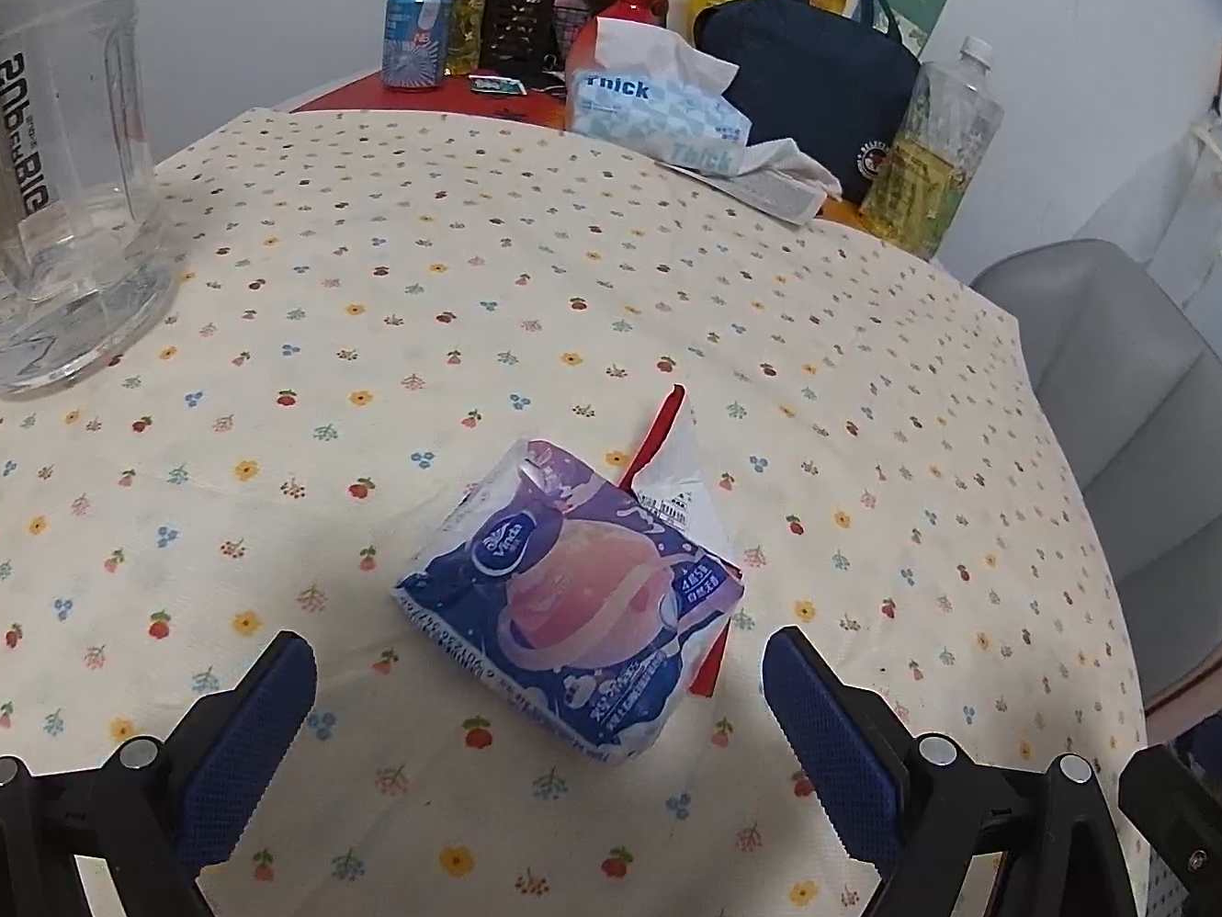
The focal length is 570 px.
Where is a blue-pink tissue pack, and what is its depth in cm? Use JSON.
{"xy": [590, 612], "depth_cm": 12.1}
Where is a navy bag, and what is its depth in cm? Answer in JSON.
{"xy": [820, 77], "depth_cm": 37.5}
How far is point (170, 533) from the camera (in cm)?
14.0
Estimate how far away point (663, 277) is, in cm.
26.5
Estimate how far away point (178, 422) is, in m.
0.165
